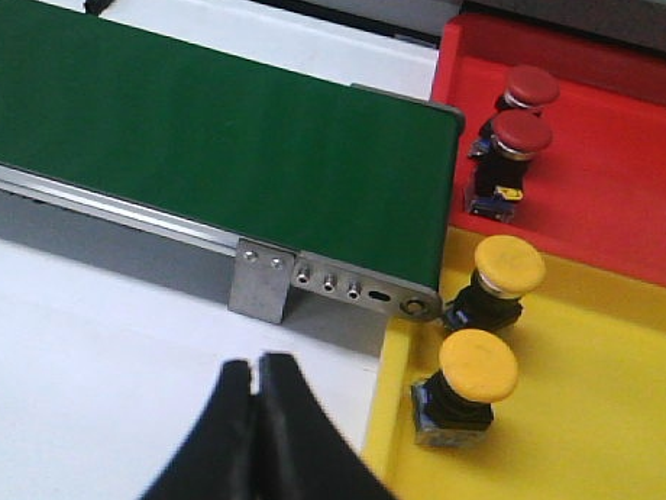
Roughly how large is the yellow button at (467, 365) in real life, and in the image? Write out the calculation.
Actual size ≈ 3.6 cm
Opposite edges: (440, 365), (516, 365)
Size in the image = 516 - 440 = 76 px
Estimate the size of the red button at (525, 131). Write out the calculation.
Actual size ≈ 3.7 cm
Opposite edges: (492, 131), (550, 131)
Size in the image = 550 - 492 = 58 px
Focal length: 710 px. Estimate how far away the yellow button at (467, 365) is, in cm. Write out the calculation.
Depth = focal length · actual size / size in the image = 710 · 3.6 / 76 = 33.6 cm
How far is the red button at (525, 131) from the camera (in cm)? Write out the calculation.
Depth = focal length · actual size / size in the image = 710 · 3.7 / 58 = 45.3 cm
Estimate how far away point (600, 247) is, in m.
0.50
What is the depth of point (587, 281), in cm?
45.7
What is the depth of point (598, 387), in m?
0.43
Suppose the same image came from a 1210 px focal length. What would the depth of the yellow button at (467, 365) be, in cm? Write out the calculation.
Depth = focal length · actual size / size in the image = 1210 · 3.6 / 76 = 57.3 cm
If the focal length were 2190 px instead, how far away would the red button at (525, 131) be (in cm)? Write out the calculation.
Depth = focal length · actual size / size in the image = 2190 · 3.7 / 58 = 139.7 cm
